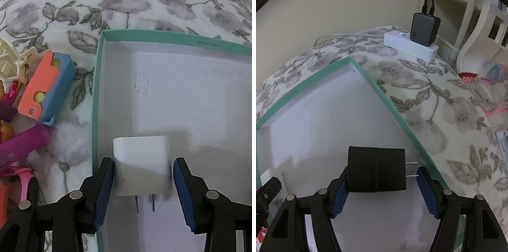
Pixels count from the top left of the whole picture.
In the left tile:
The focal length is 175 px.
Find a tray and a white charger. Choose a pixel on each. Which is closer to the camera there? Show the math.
Tray: at (199, 42), depth ≈ 17.1 cm
White charger: at (140, 158), depth ≈ 12.0 cm
Comparison: 12.0 < 17.1
Closer: white charger
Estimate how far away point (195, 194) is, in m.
0.079
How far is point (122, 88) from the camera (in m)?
0.165
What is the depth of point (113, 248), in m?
0.119
